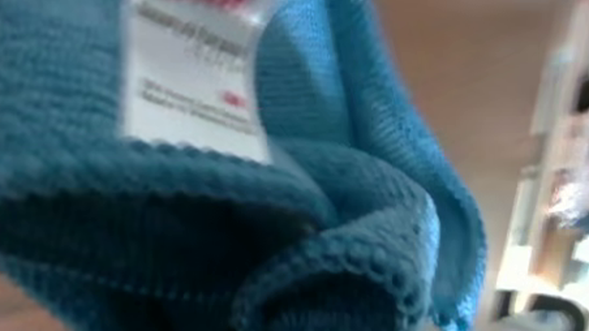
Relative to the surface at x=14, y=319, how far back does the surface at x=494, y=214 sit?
~0.510 meters.
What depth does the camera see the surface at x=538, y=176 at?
~1.023 meters.
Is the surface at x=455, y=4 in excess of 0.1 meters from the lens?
Yes.
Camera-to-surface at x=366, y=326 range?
~0.077 meters.
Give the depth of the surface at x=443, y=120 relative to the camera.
~0.350 meters.
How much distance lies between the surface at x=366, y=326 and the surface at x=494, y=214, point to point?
~0.606 meters.
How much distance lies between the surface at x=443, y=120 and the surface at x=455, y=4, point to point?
~0.088 meters.
